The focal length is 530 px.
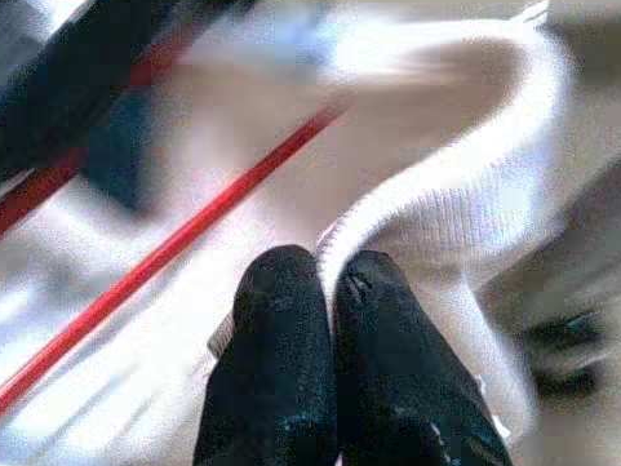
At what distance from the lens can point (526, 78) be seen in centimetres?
11.1

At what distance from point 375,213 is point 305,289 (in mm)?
23

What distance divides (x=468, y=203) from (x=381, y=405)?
50mm

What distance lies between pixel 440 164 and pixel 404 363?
4.3 centimetres

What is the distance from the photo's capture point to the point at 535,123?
0.10 metres

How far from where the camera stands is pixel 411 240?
9.8cm

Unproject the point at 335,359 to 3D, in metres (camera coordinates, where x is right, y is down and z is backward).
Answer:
(0.003, 0.018, -0.075)

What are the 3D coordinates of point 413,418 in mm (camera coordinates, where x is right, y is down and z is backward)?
(12, 21, -60)

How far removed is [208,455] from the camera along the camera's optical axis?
0.06m

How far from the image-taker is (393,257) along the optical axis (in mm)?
100

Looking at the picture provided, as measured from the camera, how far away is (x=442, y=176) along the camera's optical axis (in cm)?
9.6

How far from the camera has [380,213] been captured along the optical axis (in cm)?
9.1

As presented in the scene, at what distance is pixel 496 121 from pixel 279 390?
71 millimetres

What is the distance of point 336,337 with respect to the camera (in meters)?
0.08

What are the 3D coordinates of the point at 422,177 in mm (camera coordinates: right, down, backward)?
(20, -10, -95)

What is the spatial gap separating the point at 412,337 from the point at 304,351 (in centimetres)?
1.5

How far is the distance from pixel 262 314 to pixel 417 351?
0.81 inches

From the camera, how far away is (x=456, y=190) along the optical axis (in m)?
0.10
